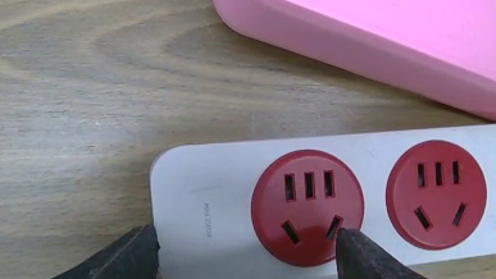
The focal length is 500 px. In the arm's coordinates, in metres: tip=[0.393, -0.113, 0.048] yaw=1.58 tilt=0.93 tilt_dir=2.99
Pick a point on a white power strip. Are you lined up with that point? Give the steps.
White power strip: pixel (198, 204)
Going straight down, the gripper lands at: (245, 235)
Offset right in the image ≈ -0.015 m
Offset up in the image ≈ 0.009 m
Image right, in the arm's axes = (cos(yaw), sin(yaw)) = (cos(1.58), sin(1.58)) = (-0.009, 1.000)
Image up, in the arm's axes = (-sin(yaw), cos(yaw)) = (-1.000, -0.009)
Move = offset right × image right + offset up × image up = -0.015 × (-0.009, 1.000) + 0.009 × (-1.000, -0.009) = (-0.009, -0.015) m
Goal = tip + move = (0.393, -0.113) + (-0.009, -0.015) = (0.384, -0.128) m
Length of the move = √((-0.009)² + (-0.015)²) = 0.017 m
Lined up (within 0.02 m)? 0.017 < 0.02, so yes
